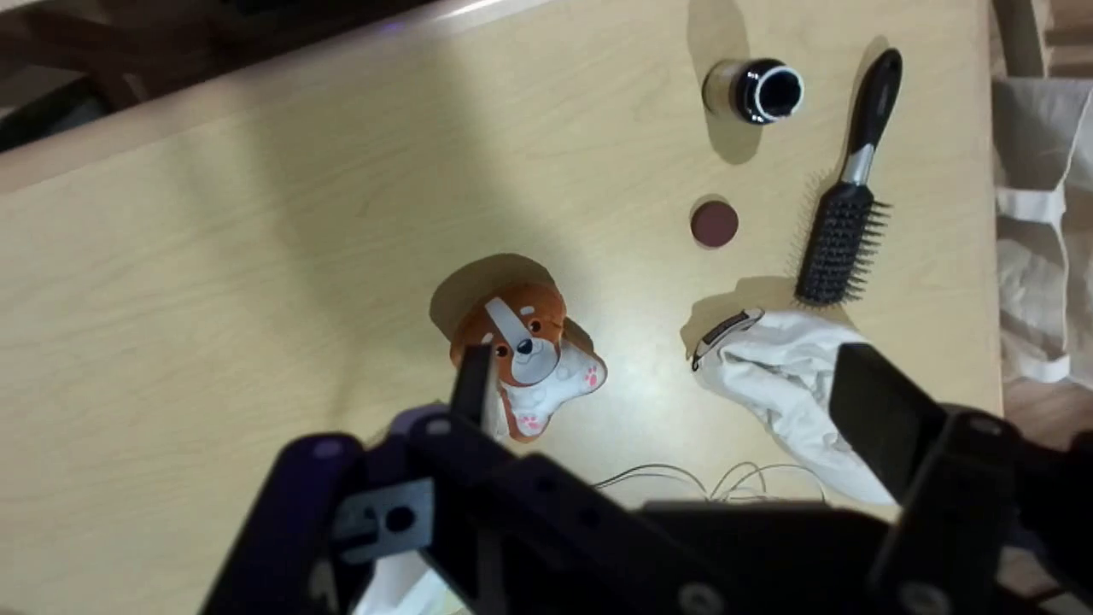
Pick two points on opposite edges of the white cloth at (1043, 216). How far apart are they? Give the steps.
Physical size ≈ 31.0 cm
Endpoints: (1043, 79), (1043, 381)
Size in pixels = 381 - 79 = 302 px
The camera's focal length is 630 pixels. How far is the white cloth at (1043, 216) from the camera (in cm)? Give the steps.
Depth = focal length · physical size / size in pixels = 630 · 31.0 / 302 = 64.7 cm
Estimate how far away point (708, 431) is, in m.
0.649
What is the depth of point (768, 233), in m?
0.581
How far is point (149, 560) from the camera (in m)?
0.596
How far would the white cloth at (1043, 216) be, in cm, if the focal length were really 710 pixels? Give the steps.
Depth = focal length · physical size / size in pixels = 710 · 31.0 / 302 = 72.9 cm
